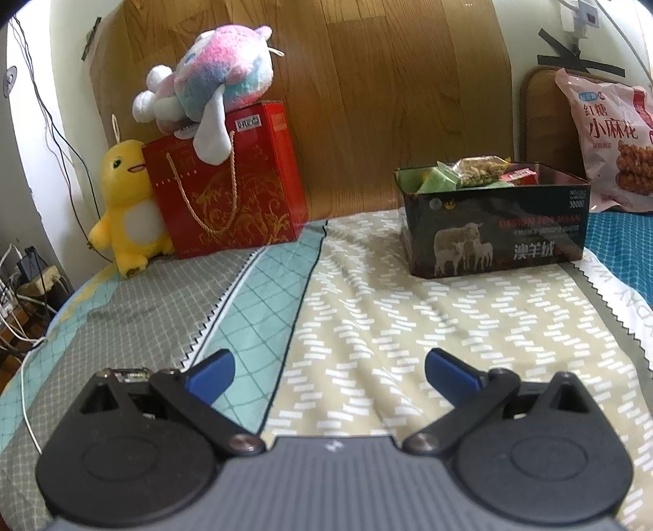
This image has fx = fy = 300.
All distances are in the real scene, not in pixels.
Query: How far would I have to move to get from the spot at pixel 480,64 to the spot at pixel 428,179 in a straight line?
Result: ~0.250 metres
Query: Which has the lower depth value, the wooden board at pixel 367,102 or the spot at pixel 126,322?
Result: The spot at pixel 126,322
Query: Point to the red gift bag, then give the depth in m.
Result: 228,184, 0.366 metres
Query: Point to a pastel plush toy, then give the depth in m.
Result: 212,85, 0.268 metres
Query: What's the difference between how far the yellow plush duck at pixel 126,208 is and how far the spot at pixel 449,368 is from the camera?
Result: ~0.263 metres
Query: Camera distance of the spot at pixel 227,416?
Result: ~0.173 metres
